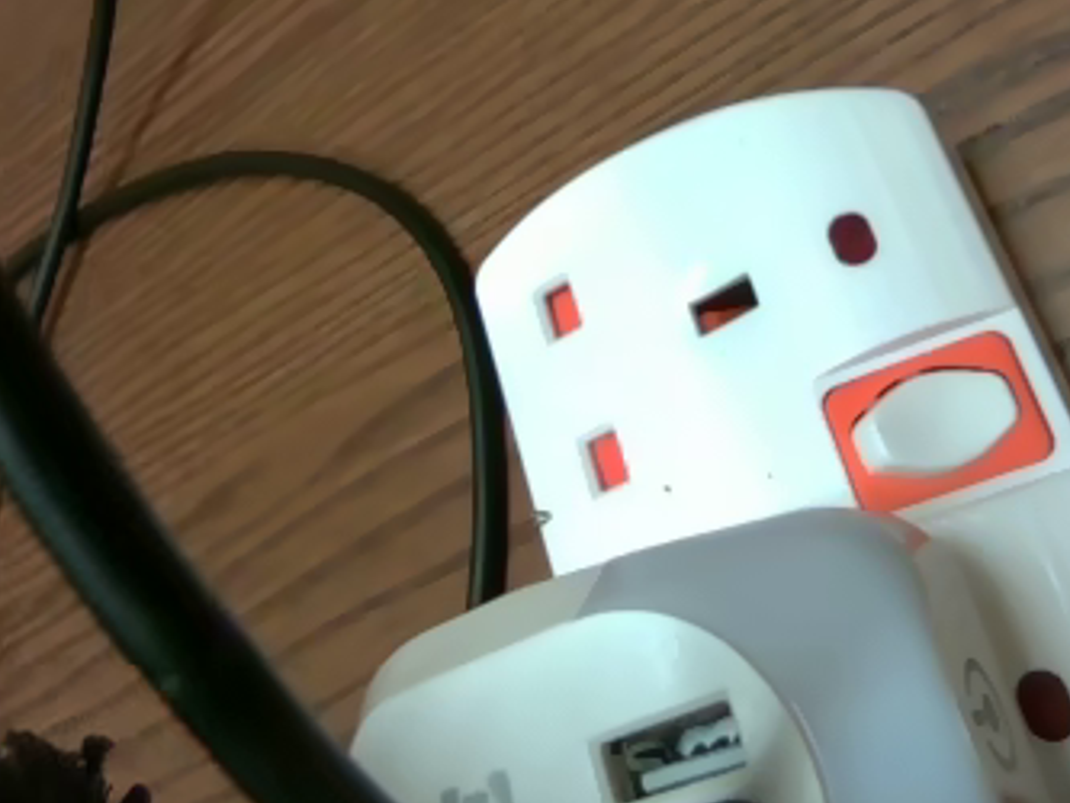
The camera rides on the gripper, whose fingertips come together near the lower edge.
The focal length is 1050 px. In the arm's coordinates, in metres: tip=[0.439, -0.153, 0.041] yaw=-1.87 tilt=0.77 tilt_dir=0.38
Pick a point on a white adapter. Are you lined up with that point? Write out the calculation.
White adapter: pixel (657, 778)
Spot straight below the gripper: (611, 798)
Offset right in the picture ≈ 0.007 m
Offset up in the picture ≈ 0.003 m
Picture right, in the arm's axes = (cos(yaw), sin(yaw)) = (cos(-1.87), sin(-1.87)) = (-0.295, -0.956)
Picture up, in the arm's axes = (-sin(yaw), cos(yaw)) = (0.956, -0.295)
Move = offset right × picture right + offset up × picture up = 0.007 × (-0.295, -0.956) + 0.003 × (0.956, -0.295) = (0.001, -0.008) m
New position = tip + move = (0.439, -0.153) + (0.001, -0.008) = (0.440, -0.161) m
Distance to move = √(0.001² + (-0.008)²) = 0.008 m
Lined up (within 0.02 m)? 0.008 < 0.02, so yes
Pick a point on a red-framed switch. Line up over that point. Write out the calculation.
Red-framed switch: pixel (939, 428)
Spot straight below the gripper: (611, 798)
Offset right in the picture ≈ 0.023 m
Offset up in the picture ≈ 0.036 m
Picture right, in the arm's axes = (cos(yaw), sin(yaw)) = (cos(-1.87), sin(-1.87)) = (-0.295, -0.956)
Picture up, in the arm's axes = (-sin(yaw), cos(yaw)) = (0.956, -0.295)
Move = offset right × picture right + offset up × picture up = 0.023 × (-0.295, -0.956) + 0.036 × (0.956, -0.295) = (0.028, -0.033) m
New position = tip + move = (0.439, -0.153) + (0.028, -0.033) = (0.467, -0.186) m
Distance to move = √(0.028² + (-0.033)²) = 0.043 m
Lined up to begin with (within 0.02 m)? 0.043 ≥ 0.02, so no
